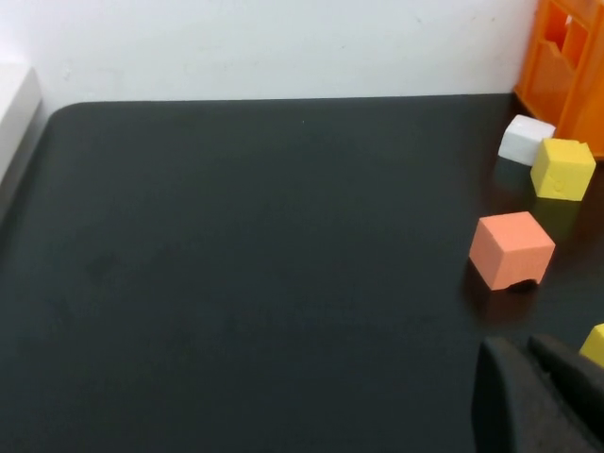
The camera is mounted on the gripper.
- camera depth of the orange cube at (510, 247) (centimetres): 37
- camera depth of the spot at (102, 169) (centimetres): 50
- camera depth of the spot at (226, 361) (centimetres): 34
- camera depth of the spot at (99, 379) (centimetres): 33
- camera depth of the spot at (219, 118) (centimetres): 57
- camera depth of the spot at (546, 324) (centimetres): 37
